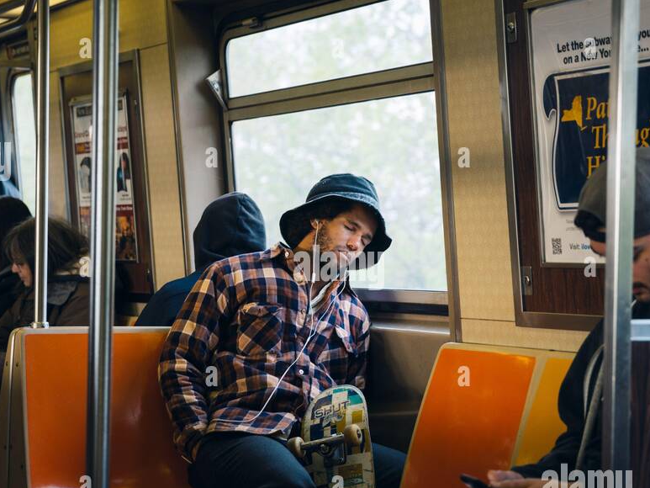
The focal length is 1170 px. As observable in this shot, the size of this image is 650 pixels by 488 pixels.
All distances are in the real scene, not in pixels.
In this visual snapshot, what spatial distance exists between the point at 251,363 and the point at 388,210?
108 cm

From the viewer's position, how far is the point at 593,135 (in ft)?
11.0

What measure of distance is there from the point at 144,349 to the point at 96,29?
147 cm

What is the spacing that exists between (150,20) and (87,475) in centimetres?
348

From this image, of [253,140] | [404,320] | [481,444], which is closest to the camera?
[481,444]

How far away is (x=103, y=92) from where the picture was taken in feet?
8.39

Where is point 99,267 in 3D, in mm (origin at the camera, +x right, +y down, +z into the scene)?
(-476, 51, 2487)

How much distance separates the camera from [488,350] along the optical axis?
337 cm

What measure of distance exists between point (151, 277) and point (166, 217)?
13.7 inches

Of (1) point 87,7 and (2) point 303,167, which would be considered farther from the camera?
(1) point 87,7

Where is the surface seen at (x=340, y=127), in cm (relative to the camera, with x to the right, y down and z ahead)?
(7, -47, 479)

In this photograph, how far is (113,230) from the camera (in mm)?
2511

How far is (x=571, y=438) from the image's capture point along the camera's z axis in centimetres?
274

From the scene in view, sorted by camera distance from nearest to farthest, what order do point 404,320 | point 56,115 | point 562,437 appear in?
point 562,437 < point 404,320 < point 56,115

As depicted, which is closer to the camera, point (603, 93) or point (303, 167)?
point (603, 93)

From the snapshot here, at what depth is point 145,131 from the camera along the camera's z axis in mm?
5716

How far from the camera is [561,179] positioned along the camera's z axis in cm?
345

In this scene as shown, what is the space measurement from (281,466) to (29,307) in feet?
6.69

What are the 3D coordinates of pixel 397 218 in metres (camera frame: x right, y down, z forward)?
(0.27, -0.10, 4.42)

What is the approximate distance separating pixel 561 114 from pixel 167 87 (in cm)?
256

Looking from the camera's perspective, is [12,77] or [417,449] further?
[12,77]

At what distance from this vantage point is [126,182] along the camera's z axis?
5.93 m

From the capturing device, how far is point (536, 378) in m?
3.15
